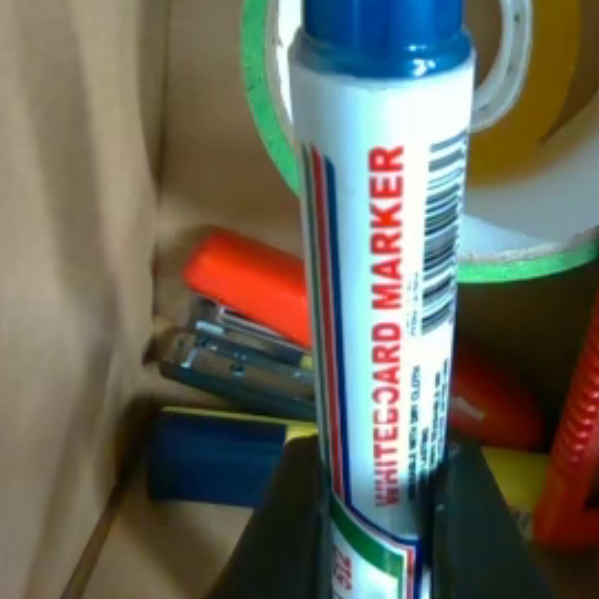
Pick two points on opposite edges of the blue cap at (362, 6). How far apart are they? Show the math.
True span ≈ 1.3 cm
Opposite edges: (303, 6), (460, 6)
Span in pixels = 460 - 303 = 157 px
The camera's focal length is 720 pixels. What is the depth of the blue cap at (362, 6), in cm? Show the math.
Distance from the camera = focal length × true span / span in pixels = 720 × 1.3 / 157 = 6.0 cm
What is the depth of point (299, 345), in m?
0.181
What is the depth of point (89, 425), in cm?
15.0
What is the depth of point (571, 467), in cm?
16.3
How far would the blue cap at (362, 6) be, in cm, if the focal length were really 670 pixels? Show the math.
Distance from the camera = focal length × true span / span in pixels = 670 × 1.3 / 157 = 5.5 cm
